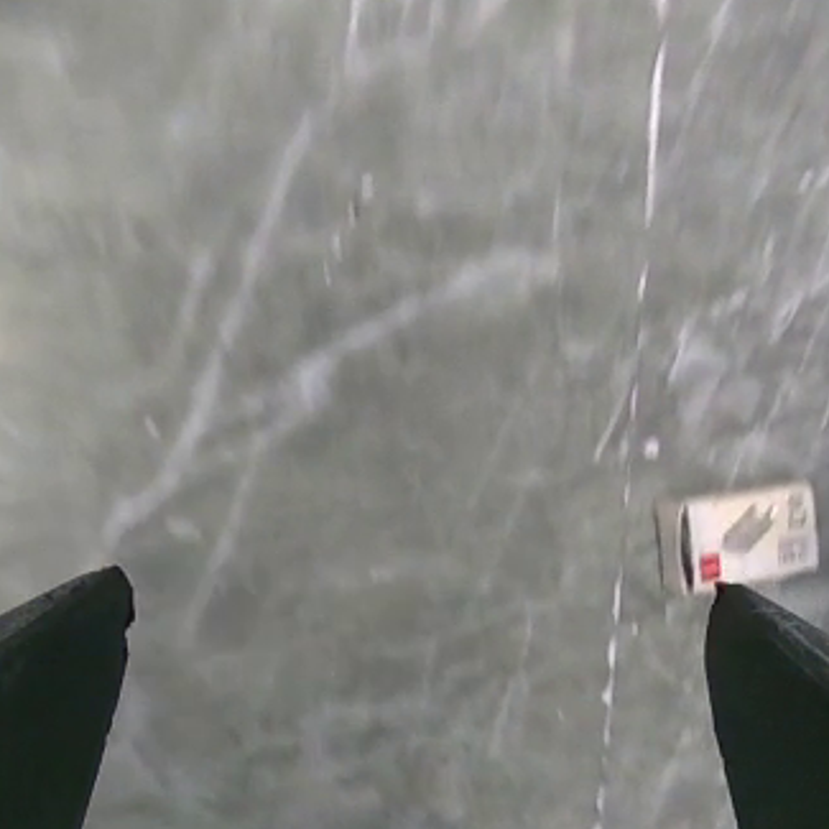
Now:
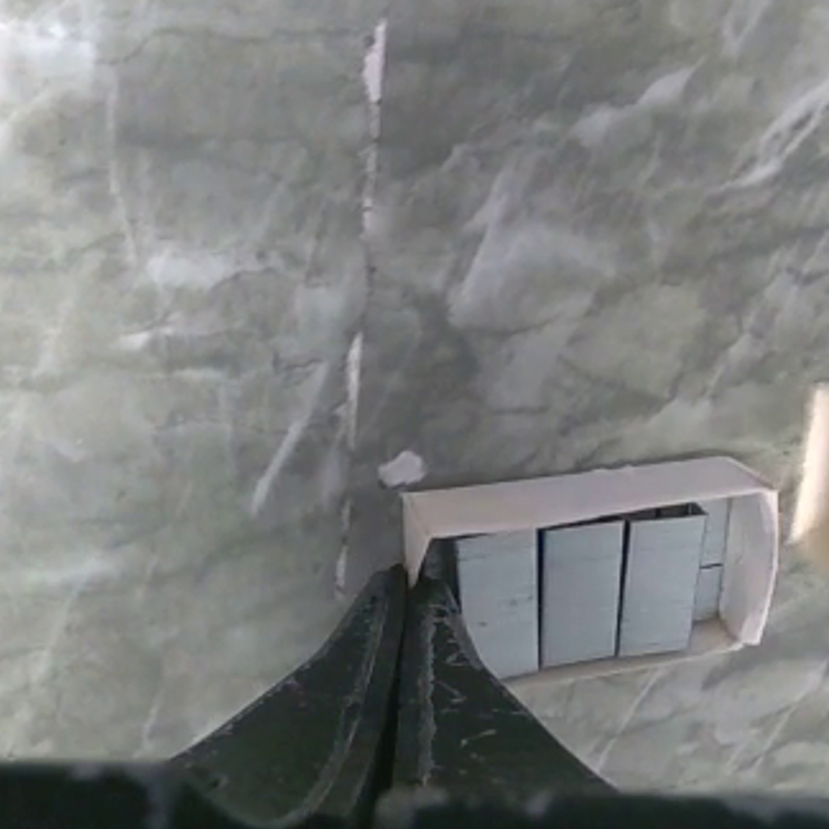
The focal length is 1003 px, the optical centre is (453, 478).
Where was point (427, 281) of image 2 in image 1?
[659, 366]
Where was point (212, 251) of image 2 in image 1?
[587, 345]
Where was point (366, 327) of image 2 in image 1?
[638, 382]
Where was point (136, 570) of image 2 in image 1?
[549, 482]
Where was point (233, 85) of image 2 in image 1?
[598, 285]
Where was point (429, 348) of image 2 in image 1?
[660, 394]
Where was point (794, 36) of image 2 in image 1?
[780, 283]
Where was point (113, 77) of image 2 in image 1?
[561, 278]
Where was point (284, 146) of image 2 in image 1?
[613, 308]
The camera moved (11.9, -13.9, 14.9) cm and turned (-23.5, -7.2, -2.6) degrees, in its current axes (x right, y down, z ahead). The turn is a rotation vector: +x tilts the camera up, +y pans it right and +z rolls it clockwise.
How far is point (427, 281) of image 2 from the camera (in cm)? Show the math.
Match in image 1: (659, 366)
Lens distortion: small
Corrected for the turn = (659, 366) rotated by (23.5, 7.2, 2.6) degrees = (854, -97)
Parallax in x = 854 - 427 = 427 px
Pixels from centre = 854 - 453 = 401 px
Depth = (focal length × move right - pixels from centre × move ahead) / parallax = (1003 × 11.9 - 401 × 14.9) / 427 = (11935.7 - 5974.9) / 427 = 5960.8 / 427 = 14.0 cm
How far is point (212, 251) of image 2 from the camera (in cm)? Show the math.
Match in image 1: (587, 345)
Lens distortion: small
Corrected for the turn = (587, 345) rotated by (23.5, 7.2, 2.6) degrees = (770, -126)
Parallax in x = 770 - 212 = 558 px
Pixels from centre = 770 - 453 = 317 px
Depth = (focal length × move right - pixels from centre × move ahead) / parallax = (1003 × 11.9 - 317 × 14.9) / 558 = (11935.7 - 4723.3) / 558 = 7212.4 / 558 = 12.9 cm
